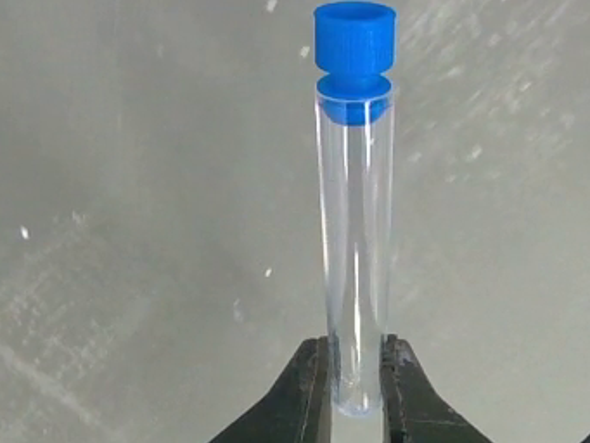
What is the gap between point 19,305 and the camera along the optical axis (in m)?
0.21

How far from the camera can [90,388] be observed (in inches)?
8.66

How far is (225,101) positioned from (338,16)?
0.11 m

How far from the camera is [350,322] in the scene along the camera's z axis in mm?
138

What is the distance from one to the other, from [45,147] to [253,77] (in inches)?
2.49

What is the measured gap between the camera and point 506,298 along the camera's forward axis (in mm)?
224

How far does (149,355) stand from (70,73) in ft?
0.29

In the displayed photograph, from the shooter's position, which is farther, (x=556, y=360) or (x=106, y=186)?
(x=556, y=360)

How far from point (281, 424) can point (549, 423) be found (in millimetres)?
177

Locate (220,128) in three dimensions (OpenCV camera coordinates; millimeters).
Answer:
(-22, -27, 205)

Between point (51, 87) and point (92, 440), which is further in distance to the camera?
point (92, 440)

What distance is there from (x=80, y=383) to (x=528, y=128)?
16.4 centimetres

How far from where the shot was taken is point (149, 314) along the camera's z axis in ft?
0.71

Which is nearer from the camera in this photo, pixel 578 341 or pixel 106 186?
pixel 106 186

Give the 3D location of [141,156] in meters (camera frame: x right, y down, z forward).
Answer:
(-0.045, -0.019, 0.205)

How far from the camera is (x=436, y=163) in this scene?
0.21 m

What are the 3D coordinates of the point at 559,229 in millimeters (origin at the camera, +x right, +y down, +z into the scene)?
(88, 3, 220)

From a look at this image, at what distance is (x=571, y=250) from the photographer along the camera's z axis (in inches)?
8.72

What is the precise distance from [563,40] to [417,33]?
1.82 inches

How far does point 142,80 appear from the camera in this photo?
201 millimetres

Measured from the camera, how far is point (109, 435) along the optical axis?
224mm
